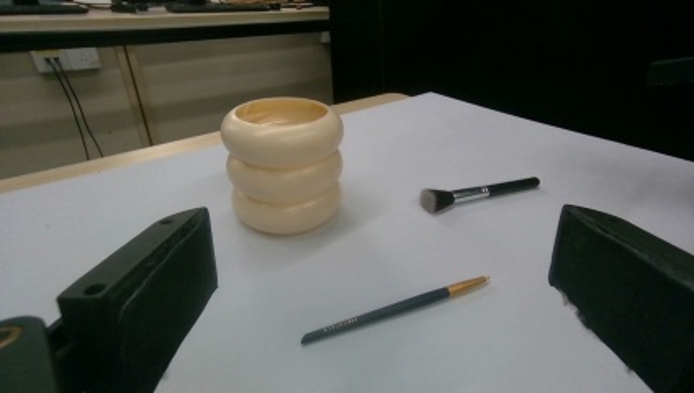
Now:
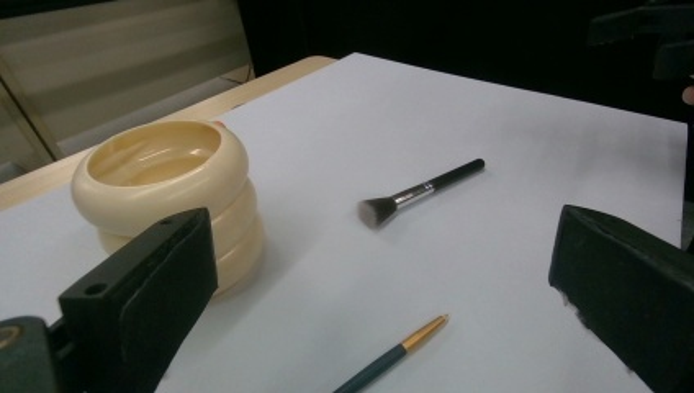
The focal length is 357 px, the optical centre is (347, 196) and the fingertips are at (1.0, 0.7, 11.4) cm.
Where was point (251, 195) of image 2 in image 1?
[338, 164]
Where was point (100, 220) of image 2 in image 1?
[237, 149]
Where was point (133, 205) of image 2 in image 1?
[262, 139]
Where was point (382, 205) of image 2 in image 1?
[441, 195]
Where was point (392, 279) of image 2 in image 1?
[443, 248]
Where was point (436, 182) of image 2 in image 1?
[492, 188]
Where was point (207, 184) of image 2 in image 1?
[310, 137]
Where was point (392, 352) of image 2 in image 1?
[438, 291]
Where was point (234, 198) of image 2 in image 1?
[327, 157]
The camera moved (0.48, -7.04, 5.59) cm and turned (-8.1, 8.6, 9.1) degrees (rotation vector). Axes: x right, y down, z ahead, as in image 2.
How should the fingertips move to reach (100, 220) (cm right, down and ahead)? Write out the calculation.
Match in image 1: (237, 149)
Lens distortion: small
Corrected for the turn = (237, 149) rotated by (8.1, -8.6, -9.1) degrees = (160, 116)
Parallax in y = 116 − 220 = -104 px
Pixels from centre = 116 − 196 = -80 px
Depth = (focal length × move down − pixels from centre × move ahead) / parallax = (357 × (-7.04) − (-80) × 5.59) / (-104) = (-2513.28 − (-447.2)) / (-104) = -2066.08 / (-104) = 19.9 cm
Right of the camera ≈ -14.0 cm
Down from the camera ≈ 1.3 cm
From the fingertips = (right, down, depth) − fingertips = (-14.0, 1.3, 19.9) − (1.0, 0.7, 11.4) = (-15.0, 0.6, 8.5) cm
If I closed now, would that point be between the fingertips? no
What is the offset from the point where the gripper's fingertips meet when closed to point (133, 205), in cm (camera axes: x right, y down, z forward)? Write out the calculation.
Match in image 1: (262, 139)
Lens distortion: small
Corrected for the turn = (262, 139) rotated by (8.1, -8.6, -9.1) degrees = (186, 101)
Parallax in y = 101 − 205 = -104 px
Pixels from centre = 101 − 196 = -95 px
Depth = (focal length × move down − pixels from centre × move ahead) / parallax = (357 × (-7.04) − (-95) × 5.59) / (-104) = (-2513.28 − (-531.05)) / (-104) = -1982.23 / (-104) = 19.1 cm
Right of the camera = (x − centre x) × depth / focal length = (133 − 347) × 19.1 / 357 = -11.4 cm
Down from the camera = (y − centre y) × depth / focal length = (205 − 196) × 19.1 / 357 = 0.5 cm
From the fingertips = (right, down, depth) − fingertips = (-11.4, 0.5, 19.1) − (1.0, 0.7, 11.4) = (-12.4, -0.2, 7.7) cm
If I closed now, would that point be between the fingertips? no
